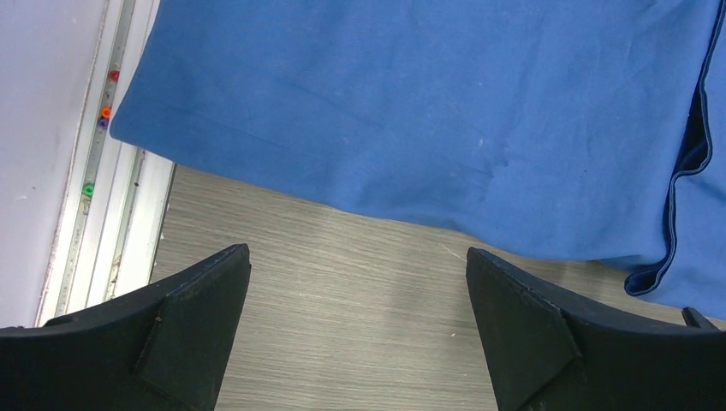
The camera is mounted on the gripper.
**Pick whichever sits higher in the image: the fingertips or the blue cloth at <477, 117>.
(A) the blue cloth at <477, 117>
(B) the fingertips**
A

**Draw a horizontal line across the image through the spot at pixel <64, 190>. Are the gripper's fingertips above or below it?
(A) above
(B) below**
B

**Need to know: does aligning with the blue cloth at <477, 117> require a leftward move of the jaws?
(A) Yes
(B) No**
B

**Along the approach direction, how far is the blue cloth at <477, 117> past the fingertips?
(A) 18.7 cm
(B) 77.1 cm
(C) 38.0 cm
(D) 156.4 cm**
A

